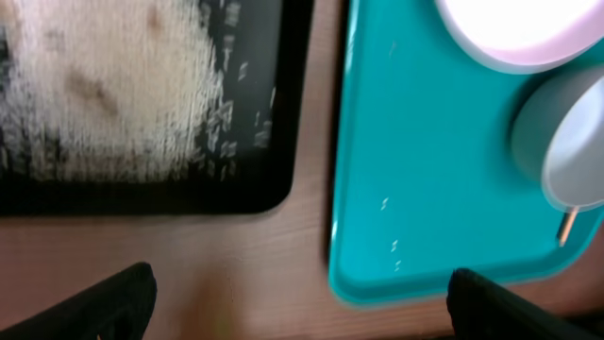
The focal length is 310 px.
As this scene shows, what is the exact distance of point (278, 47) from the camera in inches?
7.71

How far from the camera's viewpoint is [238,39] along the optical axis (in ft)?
0.62

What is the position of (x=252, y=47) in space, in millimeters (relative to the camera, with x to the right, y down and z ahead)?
(-32, -78, 193)

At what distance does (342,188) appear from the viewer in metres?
0.25

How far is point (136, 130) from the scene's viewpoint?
0.20 m

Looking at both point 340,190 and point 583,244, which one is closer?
point 340,190

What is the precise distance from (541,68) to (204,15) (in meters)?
0.24

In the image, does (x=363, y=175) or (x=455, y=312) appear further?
(x=363, y=175)

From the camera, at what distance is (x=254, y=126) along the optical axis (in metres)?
0.21

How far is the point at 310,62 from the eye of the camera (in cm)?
20.8

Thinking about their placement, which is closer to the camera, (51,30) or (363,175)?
(51,30)

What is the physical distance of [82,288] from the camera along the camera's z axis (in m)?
0.24

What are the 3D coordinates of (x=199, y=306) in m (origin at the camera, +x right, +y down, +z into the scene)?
(-0.093, 0.122, 0.274)

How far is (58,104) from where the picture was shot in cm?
18.1

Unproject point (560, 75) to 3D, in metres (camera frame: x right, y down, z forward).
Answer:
(0.207, -0.077, 0.244)

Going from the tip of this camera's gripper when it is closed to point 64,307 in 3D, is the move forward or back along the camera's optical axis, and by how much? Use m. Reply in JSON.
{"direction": "back", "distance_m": 0.031}

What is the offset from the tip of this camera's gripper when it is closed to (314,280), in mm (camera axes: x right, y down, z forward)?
(12, 70, 196)

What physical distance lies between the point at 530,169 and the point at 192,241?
11.11 inches

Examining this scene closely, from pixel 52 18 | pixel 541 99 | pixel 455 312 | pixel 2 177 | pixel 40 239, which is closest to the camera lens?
pixel 455 312

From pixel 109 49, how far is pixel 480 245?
1.190 ft

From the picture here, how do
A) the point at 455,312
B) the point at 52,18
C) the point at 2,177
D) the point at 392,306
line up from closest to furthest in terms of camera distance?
1. the point at 455,312
2. the point at 52,18
3. the point at 2,177
4. the point at 392,306

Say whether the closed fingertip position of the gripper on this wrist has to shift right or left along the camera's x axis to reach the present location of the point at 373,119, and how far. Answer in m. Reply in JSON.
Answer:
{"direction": "right", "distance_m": 0.054}

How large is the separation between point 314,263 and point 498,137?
198 millimetres

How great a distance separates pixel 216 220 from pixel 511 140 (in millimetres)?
263

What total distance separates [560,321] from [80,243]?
0.27 meters

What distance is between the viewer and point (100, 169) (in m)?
0.20

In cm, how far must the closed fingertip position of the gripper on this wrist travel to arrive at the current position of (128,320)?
4.9
